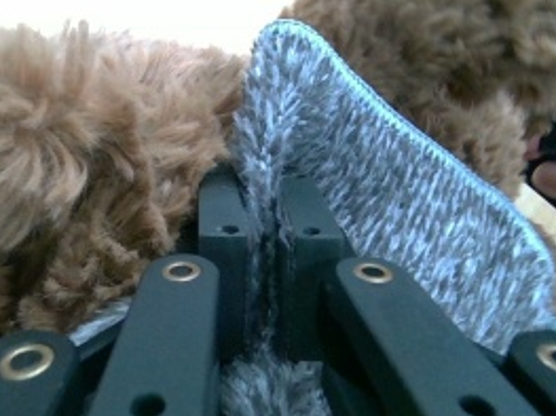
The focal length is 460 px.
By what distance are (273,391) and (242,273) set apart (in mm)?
27

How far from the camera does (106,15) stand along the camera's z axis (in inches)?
12.45

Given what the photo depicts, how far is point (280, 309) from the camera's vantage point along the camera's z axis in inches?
3.72

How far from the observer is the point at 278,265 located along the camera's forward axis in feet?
0.312

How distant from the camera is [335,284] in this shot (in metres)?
0.078

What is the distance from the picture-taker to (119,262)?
95mm

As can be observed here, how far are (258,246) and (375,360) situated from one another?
0.040 meters

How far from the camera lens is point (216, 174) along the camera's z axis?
11.1 cm

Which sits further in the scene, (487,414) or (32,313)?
(32,313)

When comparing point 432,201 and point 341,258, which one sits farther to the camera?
point 432,201

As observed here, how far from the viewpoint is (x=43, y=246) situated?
9.1cm

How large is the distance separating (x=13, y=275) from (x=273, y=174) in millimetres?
60

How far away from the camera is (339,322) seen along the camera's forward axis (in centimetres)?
7.8

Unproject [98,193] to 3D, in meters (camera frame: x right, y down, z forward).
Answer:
(-0.039, -0.003, 0.096)

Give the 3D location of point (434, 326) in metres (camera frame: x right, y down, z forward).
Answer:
(0.021, 0.016, 0.067)

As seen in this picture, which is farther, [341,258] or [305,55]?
[305,55]

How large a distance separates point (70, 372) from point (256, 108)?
0.227 ft

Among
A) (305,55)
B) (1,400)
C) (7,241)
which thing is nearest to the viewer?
(1,400)

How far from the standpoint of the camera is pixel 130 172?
96 millimetres

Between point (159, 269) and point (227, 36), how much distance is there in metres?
0.342

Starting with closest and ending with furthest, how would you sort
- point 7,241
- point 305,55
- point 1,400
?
1. point 1,400
2. point 7,241
3. point 305,55

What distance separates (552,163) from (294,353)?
0.697 ft

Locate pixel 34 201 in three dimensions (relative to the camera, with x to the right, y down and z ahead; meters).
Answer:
(-0.048, -0.001, 0.086)
